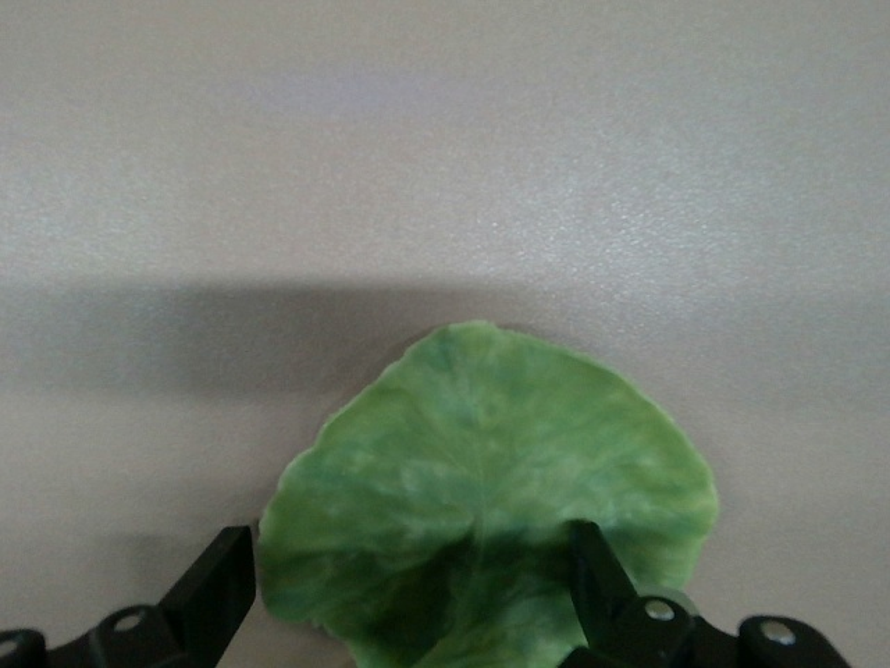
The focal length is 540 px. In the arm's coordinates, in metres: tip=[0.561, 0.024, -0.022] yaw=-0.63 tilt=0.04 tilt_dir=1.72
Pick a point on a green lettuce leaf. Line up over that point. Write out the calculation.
Green lettuce leaf: at (486, 475)
Going straight down, the gripper lands at: (412, 532)
Offset right in the image ≈ 0.021 m
Offset up in the image ≈ 0.029 m
Image right, in the arm's axes = (cos(yaw), sin(yaw)) = (cos(-0.63), sin(-0.63)) = (0.808, -0.589)
Image up, in the arm's axes = (-sin(yaw), cos(yaw)) = (0.589, 0.808)
Move = offset right × image right + offset up × image up = 0.021 × (0.808, -0.589) + 0.029 × (0.589, 0.808) = (0.034, 0.011) m
Goal = tip + move = (0.561, 0.024) + (0.034, 0.011) = (0.595, 0.035) m
Distance to move = √(0.034² + 0.011²) = 0.036 m
Lined up before moving (within 0.02 m)? 0.036 ≥ 0.02, so no
